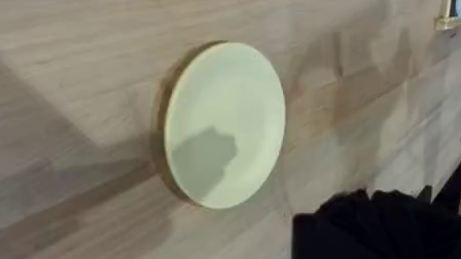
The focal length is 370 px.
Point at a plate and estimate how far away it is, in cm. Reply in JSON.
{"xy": [223, 127], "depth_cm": 26.1}
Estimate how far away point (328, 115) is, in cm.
38.0
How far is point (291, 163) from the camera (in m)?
0.345
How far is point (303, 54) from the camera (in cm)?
32.3
